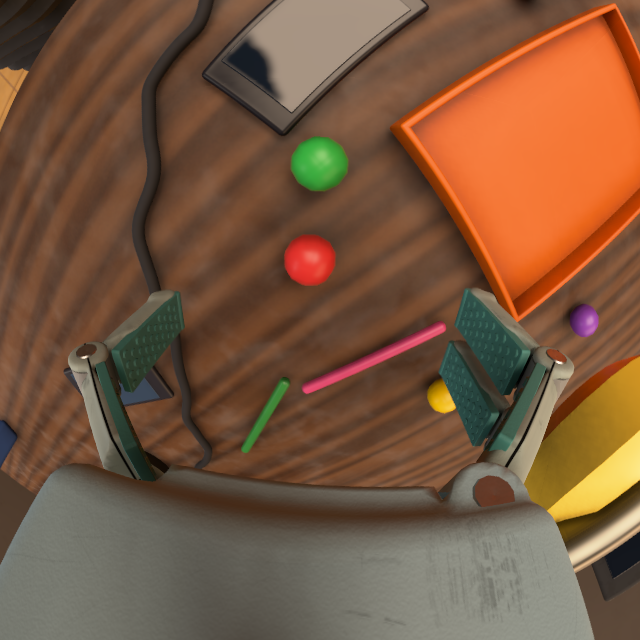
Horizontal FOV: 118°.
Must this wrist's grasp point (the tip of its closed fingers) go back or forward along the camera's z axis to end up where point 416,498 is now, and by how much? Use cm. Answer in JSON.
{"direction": "back", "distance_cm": 9.0}

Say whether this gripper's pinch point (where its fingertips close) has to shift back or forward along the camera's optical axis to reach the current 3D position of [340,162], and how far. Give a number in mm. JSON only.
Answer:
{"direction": "forward", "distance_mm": 27}

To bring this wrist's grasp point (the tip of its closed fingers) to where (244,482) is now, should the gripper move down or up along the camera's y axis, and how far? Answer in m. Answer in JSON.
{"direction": "down", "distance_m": 0.024}

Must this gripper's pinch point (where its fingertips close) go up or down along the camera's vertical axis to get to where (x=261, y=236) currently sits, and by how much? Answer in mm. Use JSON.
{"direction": "up", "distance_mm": 58}

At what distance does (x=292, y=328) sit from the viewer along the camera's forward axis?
25.0 cm

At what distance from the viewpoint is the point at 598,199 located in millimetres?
180

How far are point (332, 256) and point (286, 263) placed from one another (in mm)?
30

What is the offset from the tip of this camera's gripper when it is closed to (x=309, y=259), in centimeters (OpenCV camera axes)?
(-0.5, -3.7, 5.5)

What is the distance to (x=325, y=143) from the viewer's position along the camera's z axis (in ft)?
0.499

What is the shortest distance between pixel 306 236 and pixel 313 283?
0.031 m

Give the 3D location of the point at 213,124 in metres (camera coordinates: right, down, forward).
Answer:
(-0.069, -0.126, 0.164)

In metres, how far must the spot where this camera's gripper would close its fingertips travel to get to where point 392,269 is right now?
0.117

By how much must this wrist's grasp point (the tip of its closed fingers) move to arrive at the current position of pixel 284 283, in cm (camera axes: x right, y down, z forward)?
(-2.5, -2.7, 9.8)

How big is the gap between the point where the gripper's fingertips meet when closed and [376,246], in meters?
0.109

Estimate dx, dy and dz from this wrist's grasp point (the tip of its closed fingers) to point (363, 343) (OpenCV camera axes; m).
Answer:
(0.038, 0.020, 0.131)

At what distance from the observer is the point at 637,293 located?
9.68 inches

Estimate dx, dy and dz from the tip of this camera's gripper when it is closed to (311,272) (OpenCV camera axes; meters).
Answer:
(-0.004, -0.029, 0.058)

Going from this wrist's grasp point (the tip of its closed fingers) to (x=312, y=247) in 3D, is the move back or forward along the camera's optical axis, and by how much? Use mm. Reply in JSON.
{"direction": "forward", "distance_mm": 55}

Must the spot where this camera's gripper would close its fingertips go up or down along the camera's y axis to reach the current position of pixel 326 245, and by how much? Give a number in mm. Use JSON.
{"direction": "up", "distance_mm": 47}

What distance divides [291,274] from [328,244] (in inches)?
1.19
